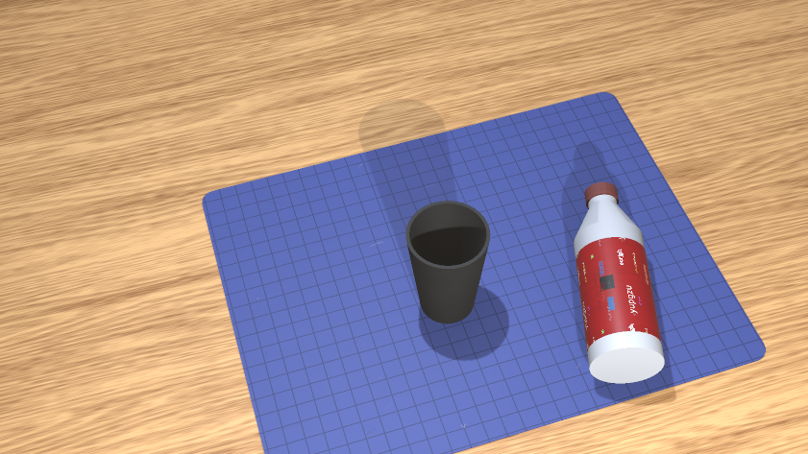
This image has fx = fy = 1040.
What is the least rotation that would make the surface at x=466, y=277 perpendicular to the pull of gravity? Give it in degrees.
84 degrees
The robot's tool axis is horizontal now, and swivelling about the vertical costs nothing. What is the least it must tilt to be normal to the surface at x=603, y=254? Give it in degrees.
68 degrees
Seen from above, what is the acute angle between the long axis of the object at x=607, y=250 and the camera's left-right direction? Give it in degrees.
90 degrees
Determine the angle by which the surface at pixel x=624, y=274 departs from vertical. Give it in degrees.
84 degrees
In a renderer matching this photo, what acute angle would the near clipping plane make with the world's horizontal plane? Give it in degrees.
37 degrees
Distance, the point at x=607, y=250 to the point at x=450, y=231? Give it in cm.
13.7 centimeters
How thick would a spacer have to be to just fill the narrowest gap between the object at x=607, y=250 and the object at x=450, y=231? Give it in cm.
8.7 centimeters
